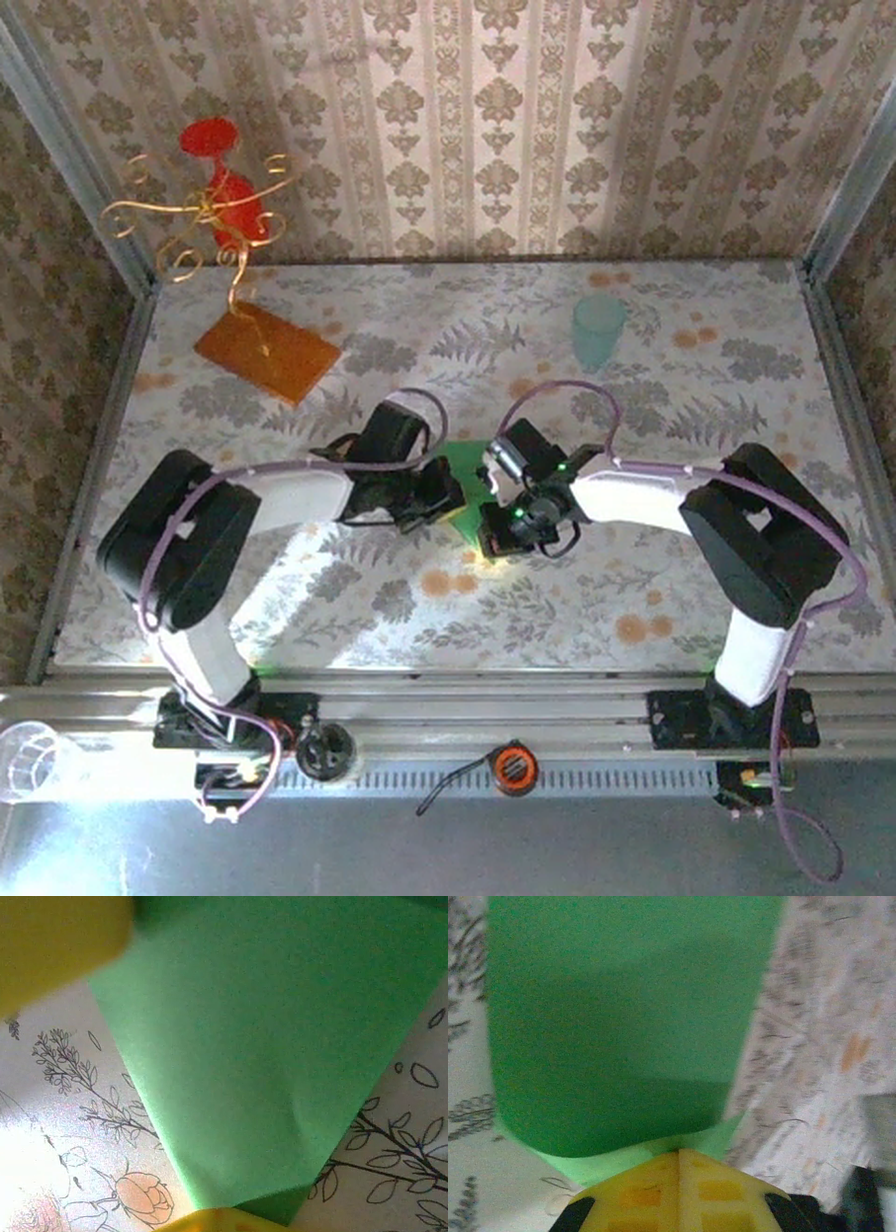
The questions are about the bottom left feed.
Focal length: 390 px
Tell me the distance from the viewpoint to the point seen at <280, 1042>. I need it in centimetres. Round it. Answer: Estimated at 7 centimetres.
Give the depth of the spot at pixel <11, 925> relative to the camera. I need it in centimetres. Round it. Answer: The depth is 4 centimetres.
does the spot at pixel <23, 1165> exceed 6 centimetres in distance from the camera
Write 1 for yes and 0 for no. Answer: 1
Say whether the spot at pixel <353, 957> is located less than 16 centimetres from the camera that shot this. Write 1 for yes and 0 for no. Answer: 1
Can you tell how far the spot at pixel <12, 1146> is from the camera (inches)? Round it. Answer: Close to 5 inches.
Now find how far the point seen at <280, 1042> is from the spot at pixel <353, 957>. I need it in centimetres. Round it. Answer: Best guess: 2 centimetres.
